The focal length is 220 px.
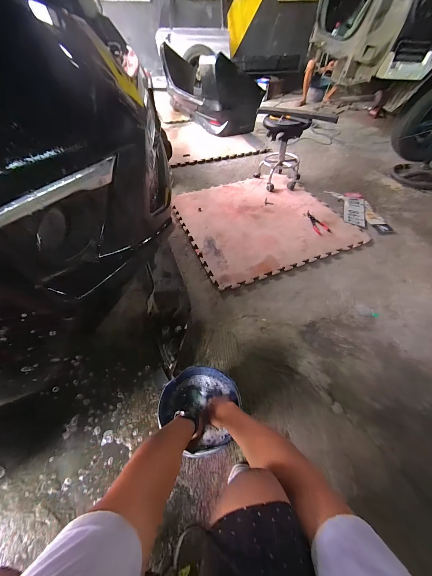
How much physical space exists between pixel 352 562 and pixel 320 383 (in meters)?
0.66

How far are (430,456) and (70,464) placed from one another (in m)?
1.16

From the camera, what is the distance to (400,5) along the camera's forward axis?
4.603 feet

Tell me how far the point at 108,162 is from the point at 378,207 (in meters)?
1.99

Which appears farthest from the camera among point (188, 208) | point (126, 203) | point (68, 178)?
point (188, 208)

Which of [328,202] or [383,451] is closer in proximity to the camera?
[383,451]

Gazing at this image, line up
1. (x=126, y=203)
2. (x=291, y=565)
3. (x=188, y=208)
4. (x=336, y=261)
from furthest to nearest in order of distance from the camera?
(x=188, y=208)
(x=336, y=261)
(x=126, y=203)
(x=291, y=565)

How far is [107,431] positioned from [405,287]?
1.55 m

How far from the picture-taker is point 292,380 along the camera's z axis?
876 millimetres

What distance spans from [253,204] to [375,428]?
1.41 meters

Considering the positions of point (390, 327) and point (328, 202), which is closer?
point (390, 327)

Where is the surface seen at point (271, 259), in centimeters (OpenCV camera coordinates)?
(31.8, -16.6, 128.1)

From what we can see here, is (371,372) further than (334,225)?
No

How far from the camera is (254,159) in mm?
2171

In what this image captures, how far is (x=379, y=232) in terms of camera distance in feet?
4.76

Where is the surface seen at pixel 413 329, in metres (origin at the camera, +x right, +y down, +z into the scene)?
(1.044, 0.220, 1.172)

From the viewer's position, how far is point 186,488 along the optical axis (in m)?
0.69

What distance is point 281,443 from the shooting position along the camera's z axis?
43.7 centimetres

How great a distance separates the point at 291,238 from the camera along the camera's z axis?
4.654 ft

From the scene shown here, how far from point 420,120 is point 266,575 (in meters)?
2.92

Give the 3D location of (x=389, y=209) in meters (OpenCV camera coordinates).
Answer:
(1.283, -0.581, 1.641)

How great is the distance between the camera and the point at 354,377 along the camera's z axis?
90.1cm

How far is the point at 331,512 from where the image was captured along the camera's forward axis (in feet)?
1.02
